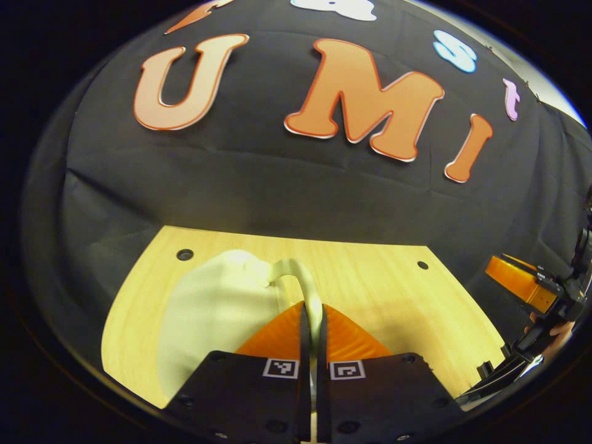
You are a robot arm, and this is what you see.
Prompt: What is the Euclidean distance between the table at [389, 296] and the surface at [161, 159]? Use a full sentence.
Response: The distance of the table at [389, 296] from the surface at [161, 159] is about 77.1 cm.

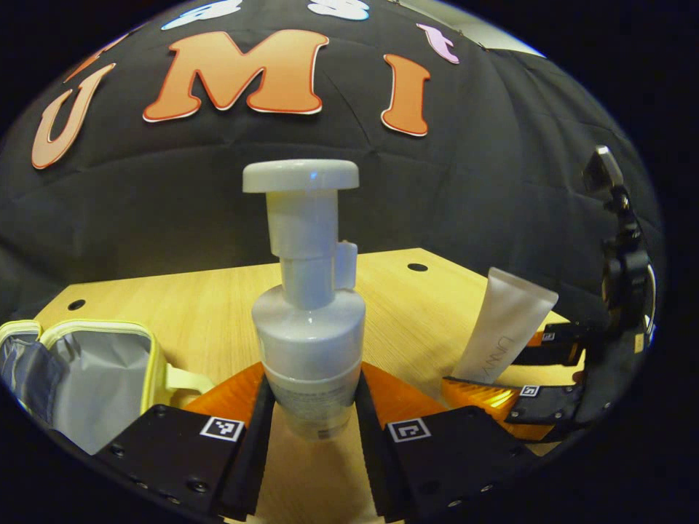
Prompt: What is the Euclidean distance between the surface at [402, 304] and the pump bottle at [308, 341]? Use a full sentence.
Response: The distance of the surface at [402, 304] from the pump bottle at [308, 341] is about 34.7 cm.

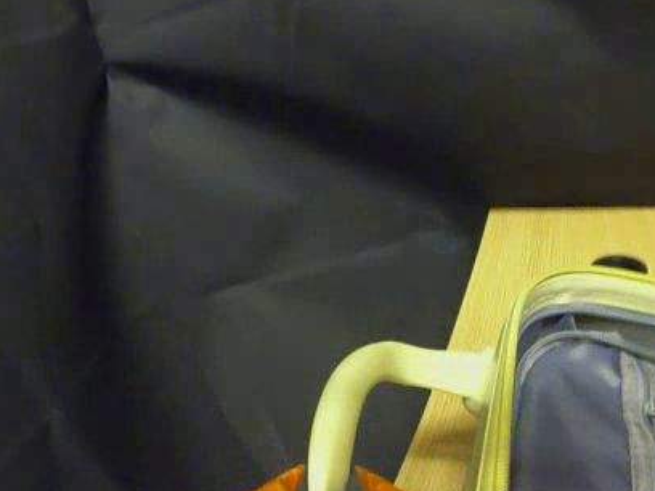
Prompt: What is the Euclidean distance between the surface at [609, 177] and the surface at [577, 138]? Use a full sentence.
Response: The distance of the surface at [609, 177] from the surface at [577, 138] is about 7.0 cm.

